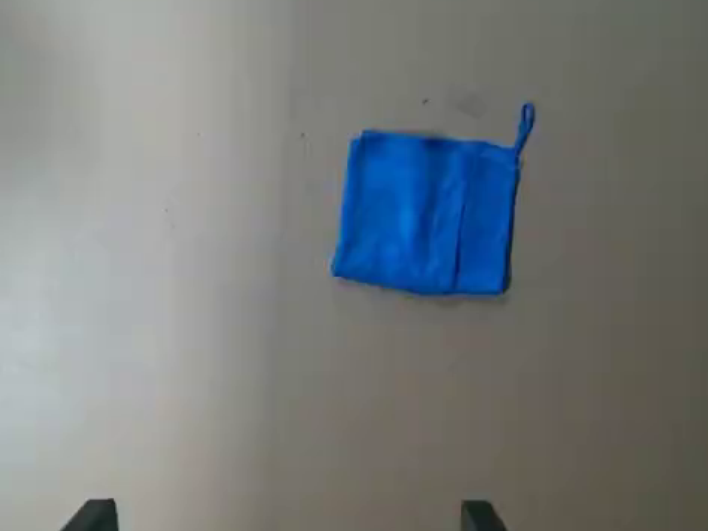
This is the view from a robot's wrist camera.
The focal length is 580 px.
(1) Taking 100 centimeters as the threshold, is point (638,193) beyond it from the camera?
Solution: Nope
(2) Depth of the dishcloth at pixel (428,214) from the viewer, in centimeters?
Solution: 58 centimeters
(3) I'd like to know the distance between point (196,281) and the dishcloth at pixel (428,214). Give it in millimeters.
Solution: 243 millimeters
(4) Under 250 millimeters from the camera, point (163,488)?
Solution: Nope
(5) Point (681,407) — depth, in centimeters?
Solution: 61 centimeters
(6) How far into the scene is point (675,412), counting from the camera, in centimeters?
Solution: 61 centimeters
